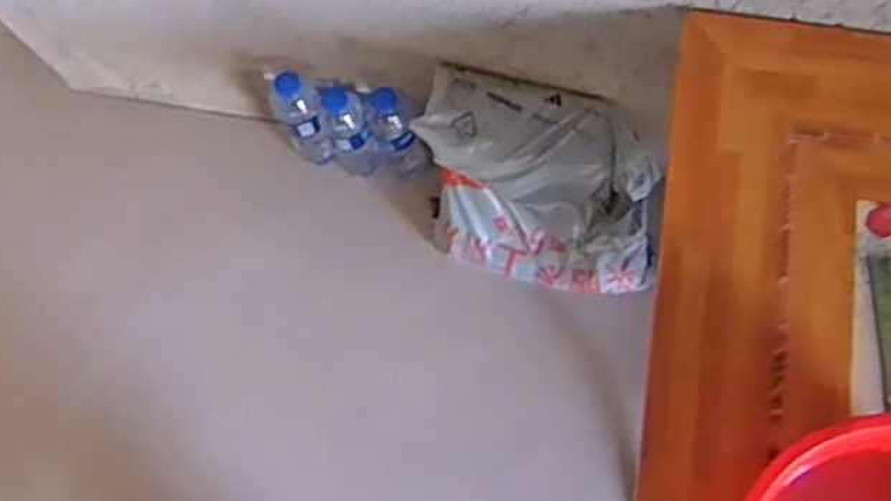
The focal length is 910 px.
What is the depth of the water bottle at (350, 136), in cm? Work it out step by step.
Edges: (334, 84), (364, 176)
True size ≈ 13.6 cm
Apparent size = √((364 − 334)² + (176 − 84)²) = 97 px
Distance = focal length × true size ÷ apparent size = 910 × 13.6 ÷ 97 = 127.6 cm
